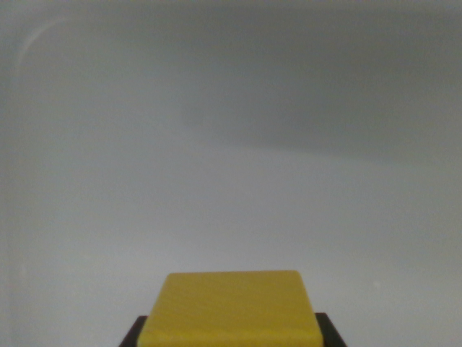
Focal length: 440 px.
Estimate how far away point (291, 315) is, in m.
0.118
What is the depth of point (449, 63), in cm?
27.3
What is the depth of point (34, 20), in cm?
27.1
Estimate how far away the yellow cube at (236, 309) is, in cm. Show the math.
True size ≈ 4.3 cm
Opposite edges: (152, 309), (311, 309)
Size in pixels = 311 - 152 = 159 px
Depth = focal length × true size / size in pixels = 440 × 4.3 / 159 = 11.9 cm
